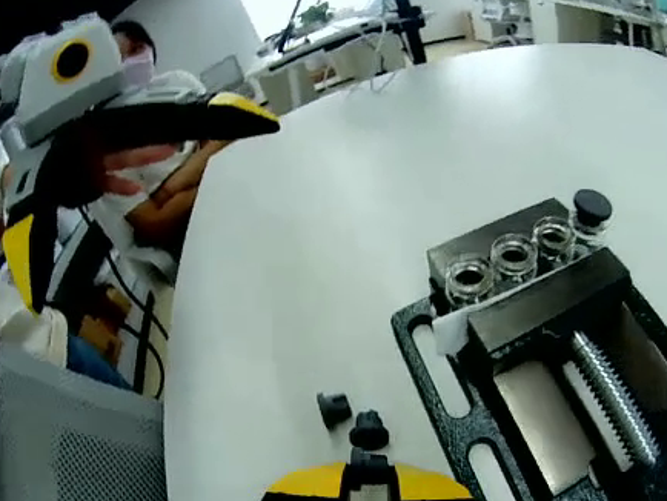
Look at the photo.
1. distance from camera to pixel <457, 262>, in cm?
About 12.7 centimeters.
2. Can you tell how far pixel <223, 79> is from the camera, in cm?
About 298.5 centimeters.
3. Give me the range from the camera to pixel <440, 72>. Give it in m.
About 0.447 meters.
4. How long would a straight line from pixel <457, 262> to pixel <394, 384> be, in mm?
About 69 millimeters.
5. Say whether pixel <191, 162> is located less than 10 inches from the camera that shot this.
No.
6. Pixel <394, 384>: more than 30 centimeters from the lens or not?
No.
